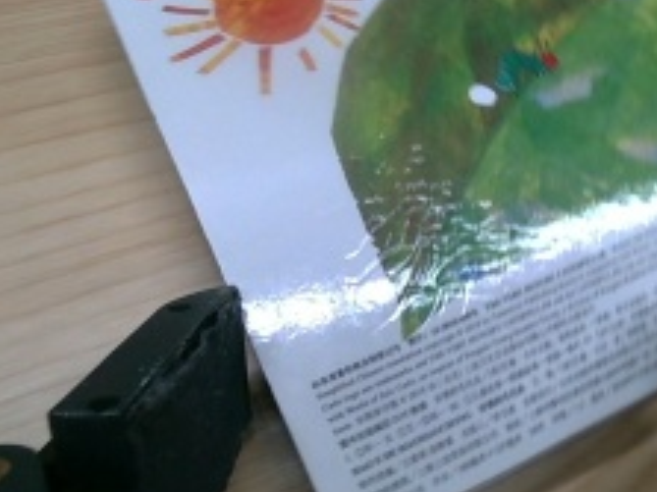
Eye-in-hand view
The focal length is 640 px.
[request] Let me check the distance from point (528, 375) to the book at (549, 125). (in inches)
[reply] 1.9 in
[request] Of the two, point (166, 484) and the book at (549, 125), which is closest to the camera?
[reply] Point (166, 484)
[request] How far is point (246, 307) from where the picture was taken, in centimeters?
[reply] 9.6 cm
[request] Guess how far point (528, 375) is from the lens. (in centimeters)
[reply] 9.0 cm
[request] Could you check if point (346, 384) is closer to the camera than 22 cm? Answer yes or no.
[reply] Yes
